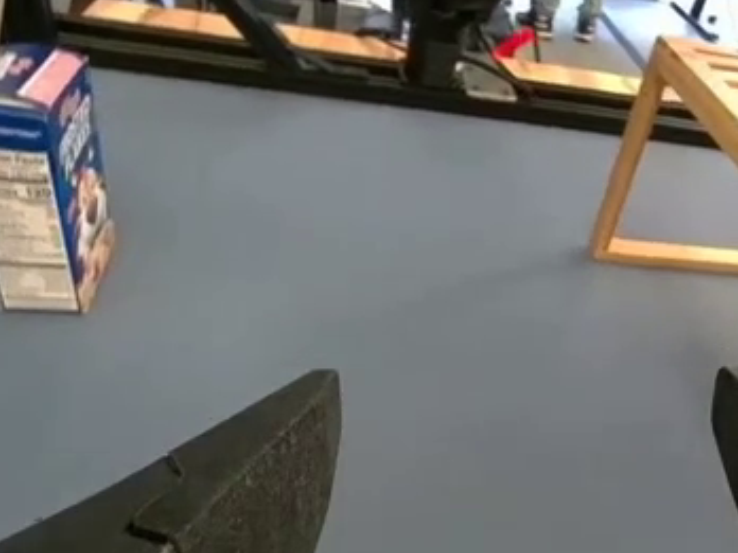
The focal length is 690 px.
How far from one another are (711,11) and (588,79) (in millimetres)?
3531

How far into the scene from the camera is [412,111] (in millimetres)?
691

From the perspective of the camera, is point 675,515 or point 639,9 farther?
point 639,9

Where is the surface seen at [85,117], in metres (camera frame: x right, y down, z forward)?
(-0.148, -0.085, 0.395)

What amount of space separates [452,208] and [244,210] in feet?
0.518

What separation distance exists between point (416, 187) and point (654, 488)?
312mm

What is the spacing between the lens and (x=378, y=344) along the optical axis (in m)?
0.415

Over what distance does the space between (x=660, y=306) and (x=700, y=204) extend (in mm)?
194

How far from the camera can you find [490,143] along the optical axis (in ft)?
2.144

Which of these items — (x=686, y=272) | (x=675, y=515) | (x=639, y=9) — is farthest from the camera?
(x=639, y=9)

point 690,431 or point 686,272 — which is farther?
point 686,272

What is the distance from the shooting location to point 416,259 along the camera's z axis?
0.486m

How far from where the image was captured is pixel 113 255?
45.7 cm

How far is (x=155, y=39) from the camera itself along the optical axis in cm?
70.1

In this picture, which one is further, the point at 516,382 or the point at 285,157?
the point at 285,157

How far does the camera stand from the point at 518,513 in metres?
0.327

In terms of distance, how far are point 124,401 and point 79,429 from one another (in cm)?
2.4

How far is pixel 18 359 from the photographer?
1.252 ft

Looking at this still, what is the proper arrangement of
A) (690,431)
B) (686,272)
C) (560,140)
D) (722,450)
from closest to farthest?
(722,450), (690,431), (686,272), (560,140)

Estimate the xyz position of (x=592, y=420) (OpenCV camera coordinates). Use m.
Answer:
(0.128, 0.083, 0.379)

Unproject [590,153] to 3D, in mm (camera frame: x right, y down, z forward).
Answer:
(221, -123, 663)

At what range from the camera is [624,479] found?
346 millimetres

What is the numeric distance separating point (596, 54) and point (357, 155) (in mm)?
2747
